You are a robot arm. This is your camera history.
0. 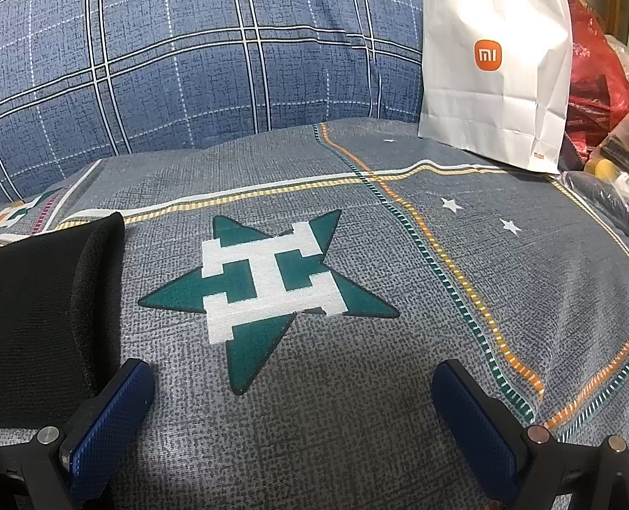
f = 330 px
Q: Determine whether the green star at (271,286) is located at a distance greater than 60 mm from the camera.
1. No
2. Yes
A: 2
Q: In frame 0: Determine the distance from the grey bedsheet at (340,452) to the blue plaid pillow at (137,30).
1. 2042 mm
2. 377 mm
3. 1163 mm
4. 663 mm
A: 2
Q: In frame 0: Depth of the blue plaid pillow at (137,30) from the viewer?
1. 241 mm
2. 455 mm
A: 1
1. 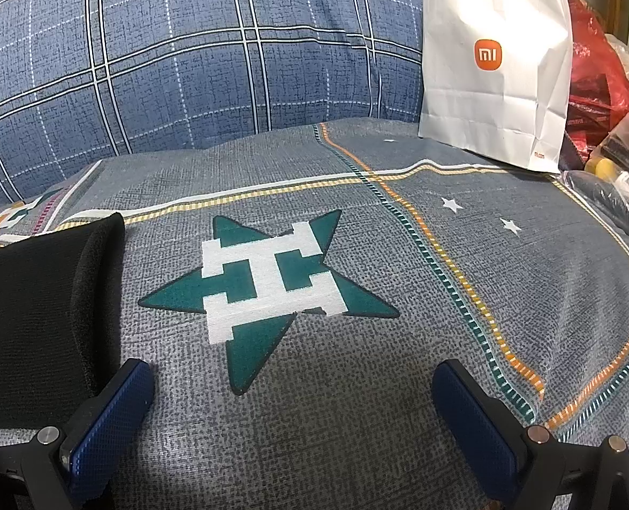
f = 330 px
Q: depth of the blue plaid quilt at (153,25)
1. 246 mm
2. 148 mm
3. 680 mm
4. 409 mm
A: 1
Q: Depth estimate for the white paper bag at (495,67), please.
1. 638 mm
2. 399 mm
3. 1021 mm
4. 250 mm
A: 4
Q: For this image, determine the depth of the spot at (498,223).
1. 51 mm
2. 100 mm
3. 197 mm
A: 3
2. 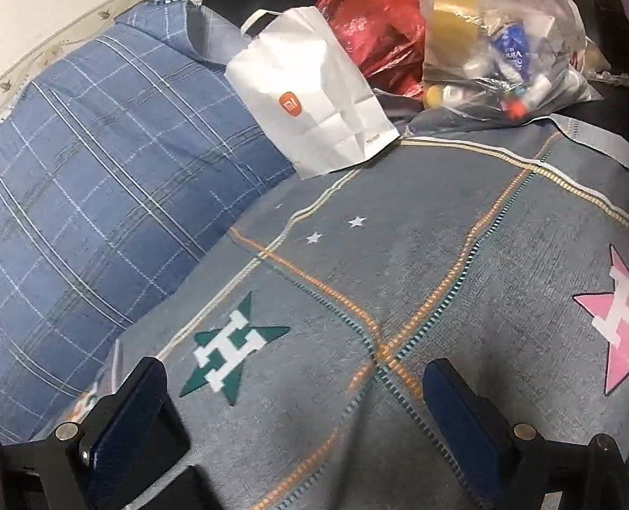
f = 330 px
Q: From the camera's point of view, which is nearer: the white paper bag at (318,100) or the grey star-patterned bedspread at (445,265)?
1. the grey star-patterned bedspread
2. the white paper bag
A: 1
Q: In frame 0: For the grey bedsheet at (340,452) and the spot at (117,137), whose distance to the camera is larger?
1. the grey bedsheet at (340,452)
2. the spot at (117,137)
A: 2
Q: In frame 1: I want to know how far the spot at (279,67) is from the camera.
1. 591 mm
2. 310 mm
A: 2
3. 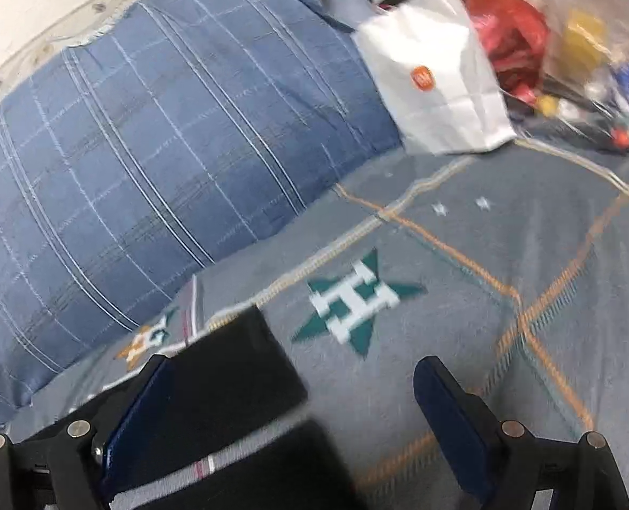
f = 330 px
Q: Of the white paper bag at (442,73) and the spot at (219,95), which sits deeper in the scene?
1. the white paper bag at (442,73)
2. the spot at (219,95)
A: 2
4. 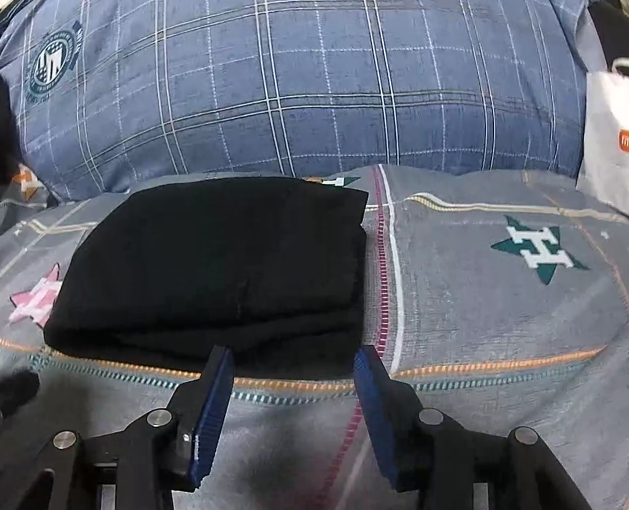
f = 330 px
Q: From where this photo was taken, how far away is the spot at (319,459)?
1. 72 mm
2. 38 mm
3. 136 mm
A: 3
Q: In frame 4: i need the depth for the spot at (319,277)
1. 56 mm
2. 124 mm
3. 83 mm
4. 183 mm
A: 4
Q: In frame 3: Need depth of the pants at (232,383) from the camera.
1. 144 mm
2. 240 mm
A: 2
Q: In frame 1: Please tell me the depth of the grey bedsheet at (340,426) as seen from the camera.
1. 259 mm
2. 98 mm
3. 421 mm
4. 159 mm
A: 2
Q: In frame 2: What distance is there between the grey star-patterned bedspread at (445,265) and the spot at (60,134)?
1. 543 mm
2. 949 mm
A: 1
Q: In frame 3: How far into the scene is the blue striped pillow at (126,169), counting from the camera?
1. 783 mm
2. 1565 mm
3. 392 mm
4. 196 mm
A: 3
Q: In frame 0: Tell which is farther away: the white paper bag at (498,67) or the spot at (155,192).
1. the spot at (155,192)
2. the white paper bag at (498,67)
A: 2
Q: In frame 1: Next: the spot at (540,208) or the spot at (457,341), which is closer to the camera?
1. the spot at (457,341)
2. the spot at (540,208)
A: 1
